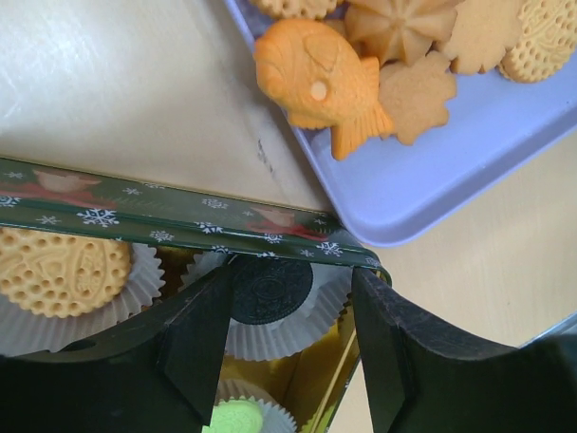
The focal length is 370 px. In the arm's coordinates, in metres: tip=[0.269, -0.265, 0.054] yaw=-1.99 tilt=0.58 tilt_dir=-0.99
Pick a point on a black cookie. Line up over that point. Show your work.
Black cookie: at (270, 290)
Where the gripper would land: (284, 262)
Gap right in the picture ~ -0.006 m
Gap up in the picture ~ -0.013 m
Picture right, in the arm's axes = (cos(yaw), sin(yaw)) = (cos(-1.99), sin(-1.99)) = (-0.407, -0.913)
Picture up, in the arm's axes = (-sin(yaw), cos(yaw)) = (0.913, -0.407)
Move = gap right * picture right + gap up * picture up = -0.006 * (-0.407, -0.913) + (-0.013) * (0.913, -0.407) = (-0.009, 0.011) m
Goal = tip + move = (0.269, -0.265) + (-0.009, 0.011) = (0.260, -0.254) m
Distance to move = sqrt((-0.009)**2 + 0.011**2) = 0.014 m
Already lined up (within 0.02 m)? 0.014 < 0.02, so yes
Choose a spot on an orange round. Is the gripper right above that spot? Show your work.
Orange round: at (57, 271)
Where the gripper would land: (284, 262)
Gap right in the picture ~ -0.084 m
Gap up in the picture ~ 0.010 m, after correcting for the viewing angle (in raw pixels, the point is below the landing spot)
Picture right, in the arm's axes = (cos(yaw), sin(yaw)) = (cos(-1.99), sin(-1.99)) = (-0.407, -0.913)
Picture up, in the arm's axes = (-sin(yaw), cos(yaw)) = (0.913, -0.407)
Move = gap right * picture right + gap up * picture up = -0.084 * (-0.407, -0.913) + 0.010 * (0.913, -0.407) = (0.043, 0.073) m
Goal = tip + move = (0.269, -0.265) + (0.043, 0.073) = (0.312, -0.192) m
Distance to move = sqrt(0.043**2 + 0.073**2) = 0.085 m
Lined up (within 0.02 m)? 0.085 >= 0.02, so no
